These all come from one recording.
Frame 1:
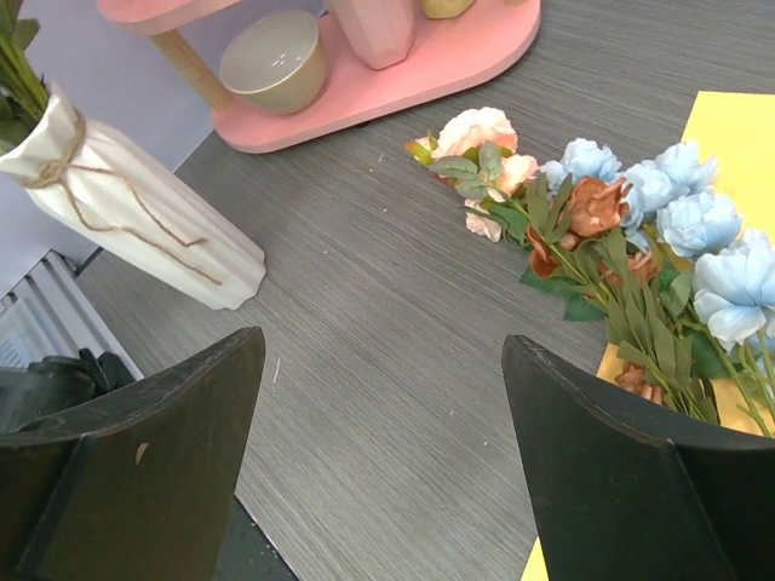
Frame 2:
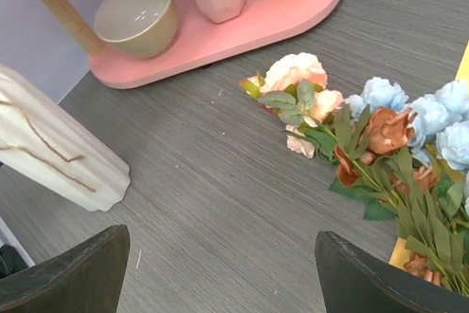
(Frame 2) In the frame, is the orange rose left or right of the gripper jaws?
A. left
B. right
B

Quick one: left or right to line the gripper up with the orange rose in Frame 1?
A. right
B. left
A

